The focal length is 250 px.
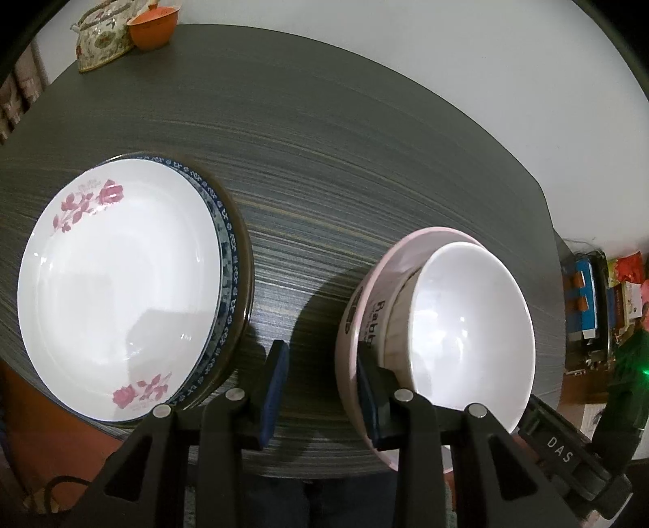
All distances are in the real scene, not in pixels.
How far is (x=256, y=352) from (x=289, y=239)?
0.085 meters

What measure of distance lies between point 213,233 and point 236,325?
0.054 meters

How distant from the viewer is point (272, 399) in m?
0.083

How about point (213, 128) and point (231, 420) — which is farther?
point (213, 128)

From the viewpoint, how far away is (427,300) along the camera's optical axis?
0.152 meters

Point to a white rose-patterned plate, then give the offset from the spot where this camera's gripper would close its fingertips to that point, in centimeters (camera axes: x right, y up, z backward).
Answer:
[121,285], offset (-13.1, 3.0, 0.5)

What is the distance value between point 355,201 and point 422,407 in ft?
0.596

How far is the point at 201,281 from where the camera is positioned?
131 millimetres

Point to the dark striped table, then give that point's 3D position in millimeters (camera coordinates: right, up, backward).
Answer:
[344, 162], at (23, 111, -220)

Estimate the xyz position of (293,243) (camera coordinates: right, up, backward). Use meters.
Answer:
(-0.020, 0.026, -0.184)

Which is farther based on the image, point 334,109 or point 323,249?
point 334,109

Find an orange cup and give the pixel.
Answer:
(152,26)

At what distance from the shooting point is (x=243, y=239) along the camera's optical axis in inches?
5.87

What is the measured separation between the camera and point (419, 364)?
0.501ft

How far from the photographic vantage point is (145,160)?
0.122m

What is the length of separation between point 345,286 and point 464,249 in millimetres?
94

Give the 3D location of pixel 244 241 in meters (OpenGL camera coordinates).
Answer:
(-0.048, 0.023, -0.149)

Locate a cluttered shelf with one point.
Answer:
[600,300]

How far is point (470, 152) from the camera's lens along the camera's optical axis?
31.7 centimetres

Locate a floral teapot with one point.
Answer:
[102,40]

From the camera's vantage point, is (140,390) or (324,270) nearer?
(140,390)

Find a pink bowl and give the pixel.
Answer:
(349, 324)

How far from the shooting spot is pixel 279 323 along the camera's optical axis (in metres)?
0.168
